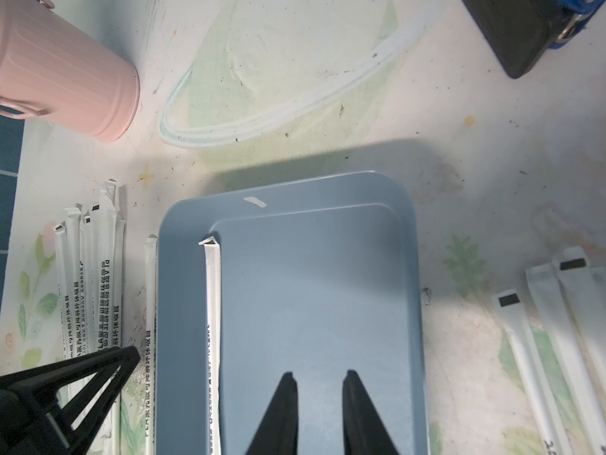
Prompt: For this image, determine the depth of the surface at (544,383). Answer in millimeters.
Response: 131 mm

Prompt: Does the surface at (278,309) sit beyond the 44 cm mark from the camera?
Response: No

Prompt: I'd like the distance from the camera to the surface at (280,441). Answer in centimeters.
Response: 6.2 cm

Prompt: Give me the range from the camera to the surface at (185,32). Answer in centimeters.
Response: 27.4 cm

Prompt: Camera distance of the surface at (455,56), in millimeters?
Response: 165 mm

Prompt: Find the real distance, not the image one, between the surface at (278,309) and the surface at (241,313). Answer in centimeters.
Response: 3.4 cm

